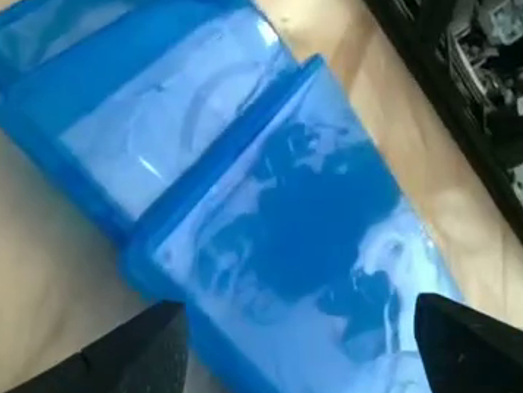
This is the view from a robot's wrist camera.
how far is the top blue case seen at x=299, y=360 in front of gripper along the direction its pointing 1.3 in
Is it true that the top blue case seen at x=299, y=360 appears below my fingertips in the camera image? yes
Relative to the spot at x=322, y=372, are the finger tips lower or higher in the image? higher
